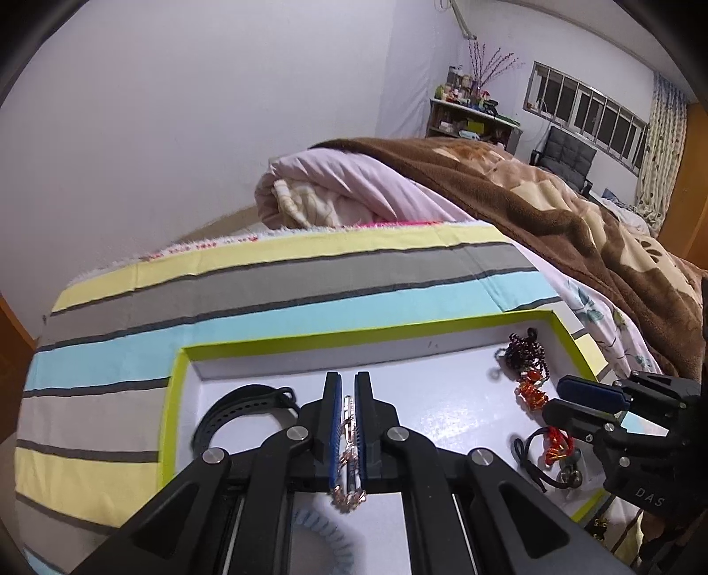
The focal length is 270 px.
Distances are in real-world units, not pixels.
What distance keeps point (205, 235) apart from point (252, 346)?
1.173m

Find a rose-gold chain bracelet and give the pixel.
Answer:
(350, 442)

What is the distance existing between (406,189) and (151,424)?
467 mm

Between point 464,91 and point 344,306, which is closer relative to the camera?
point 344,306

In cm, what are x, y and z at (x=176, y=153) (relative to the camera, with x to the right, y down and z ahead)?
(-66.8, -59.3, 75.3)

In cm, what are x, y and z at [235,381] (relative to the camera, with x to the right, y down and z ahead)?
(-7.3, 4.6, 15.6)

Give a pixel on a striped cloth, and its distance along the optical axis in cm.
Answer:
(266, 283), 21.9 cm

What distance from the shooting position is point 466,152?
727 mm

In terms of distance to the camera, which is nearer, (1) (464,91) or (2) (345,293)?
(2) (345,293)

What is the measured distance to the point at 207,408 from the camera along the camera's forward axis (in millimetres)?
141

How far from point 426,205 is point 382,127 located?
151.6 cm

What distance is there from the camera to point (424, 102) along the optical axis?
1643mm

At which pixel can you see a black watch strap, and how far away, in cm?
[239,412], 13.1 cm

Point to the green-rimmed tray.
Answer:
(354, 330)

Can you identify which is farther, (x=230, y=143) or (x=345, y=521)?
(x=230, y=143)

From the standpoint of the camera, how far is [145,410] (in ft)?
0.429

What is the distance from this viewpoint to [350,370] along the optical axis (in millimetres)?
172

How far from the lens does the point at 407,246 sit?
27.9 cm

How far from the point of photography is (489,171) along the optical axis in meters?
0.649

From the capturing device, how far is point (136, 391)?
0.138m

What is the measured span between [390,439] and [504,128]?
2410 mm
